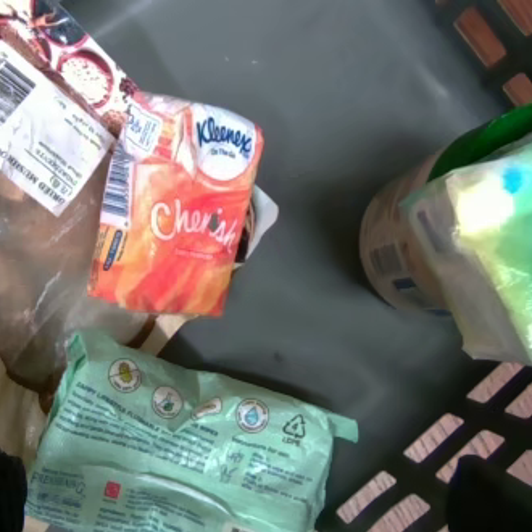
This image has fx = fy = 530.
Which way to the orange packet at (187, 150) from the tool tip, left or right?
A. left
B. right
A

How far to go forward till I'm level with the barcode at (8, 87)?
A. 57 mm
B. 110 mm
B

Tell me the sideways offset of the barcode at (8, 87) relative to the end effector.
A. right: 71 mm
B. left: 71 mm
B

lateral delta fingertips to the green packet at (181, 469)
Give it in millimetres.
left: 18 mm

Moving forward 200 mm along where it's aimed, does the hand stay short of the orange packet at (187, 150)?
A. Yes
B. No
B

how far in front of the tool tip is the green packet at (181, 469), along the approach
A. 75 mm
B. 197 mm
C. 121 mm
D. 46 mm
A

